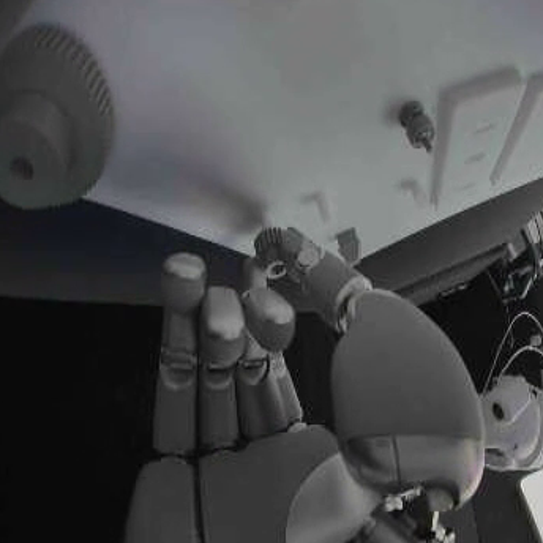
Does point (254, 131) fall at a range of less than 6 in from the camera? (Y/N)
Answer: Y.
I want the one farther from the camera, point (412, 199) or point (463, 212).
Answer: point (463, 212)
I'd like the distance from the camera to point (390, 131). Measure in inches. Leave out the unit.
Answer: 3.7
